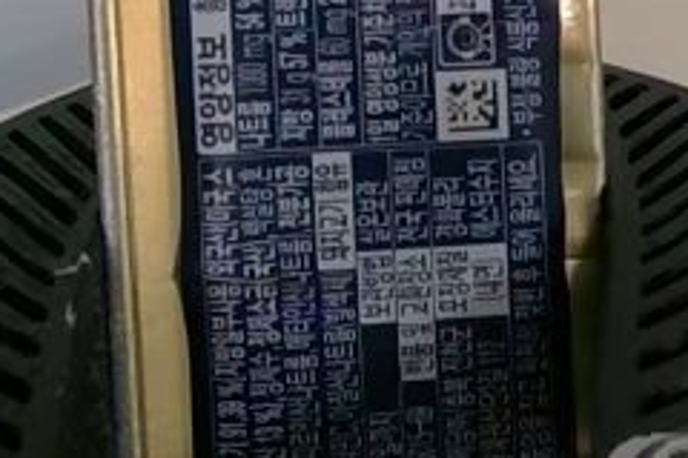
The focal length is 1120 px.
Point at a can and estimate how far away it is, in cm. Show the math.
Position in the image: (348, 32)
Opposite edges: (106, 226), (598, 197)
Apparent size = √((598 - 106)² + (226 - 197)²) = 493 px
Actual size ≈ 4.5 cm
Depth = focal length × actual size / apparent size = 1120 × 4.5 / 493 = 10.2 cm
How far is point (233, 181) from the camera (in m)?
0.101
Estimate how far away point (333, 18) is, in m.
0.103
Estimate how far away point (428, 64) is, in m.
0.104
